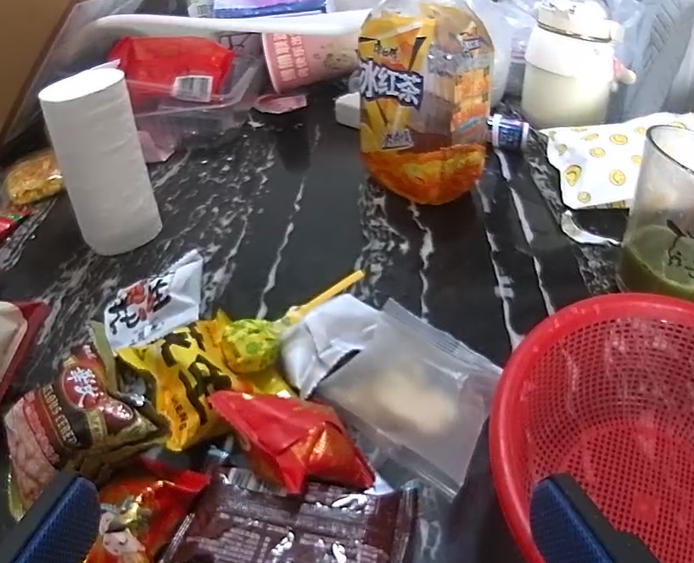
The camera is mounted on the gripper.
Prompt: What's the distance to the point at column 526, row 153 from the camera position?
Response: 19.2 inches

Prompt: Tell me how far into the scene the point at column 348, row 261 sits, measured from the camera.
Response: 13.9 inches

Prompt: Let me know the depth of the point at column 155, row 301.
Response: 10.8 inches

